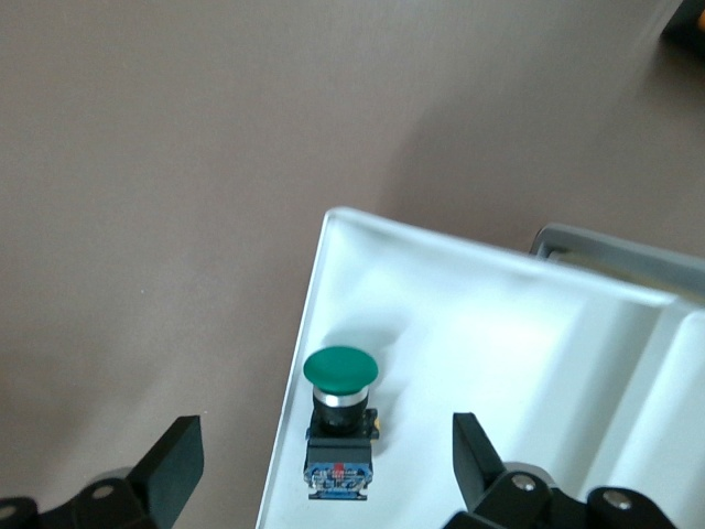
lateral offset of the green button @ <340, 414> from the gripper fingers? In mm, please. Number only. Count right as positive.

4

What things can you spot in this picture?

Push button switch, tray, gripper fingers, grey metal-like edge

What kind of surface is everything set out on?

A plain, brownish-grey surface

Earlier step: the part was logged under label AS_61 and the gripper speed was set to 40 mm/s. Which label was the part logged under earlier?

The part was logged under label AS_61.

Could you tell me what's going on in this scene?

A push button with a green cap and a dark body lies in a white tray on a brownish-grey surface. Two black gripper fingers reach in from the bottom of the view, one over the tray and one to its left. A grey edge shows behind the tray, and a dark object is just visible in the top right corner.

